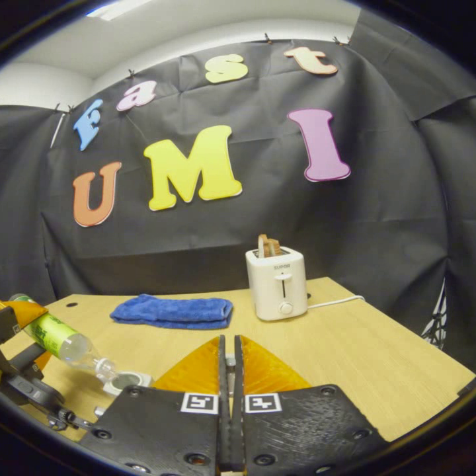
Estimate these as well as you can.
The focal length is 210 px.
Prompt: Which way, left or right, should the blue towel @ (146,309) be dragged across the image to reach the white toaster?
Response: Right.

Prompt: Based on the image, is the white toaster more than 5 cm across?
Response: Yes.

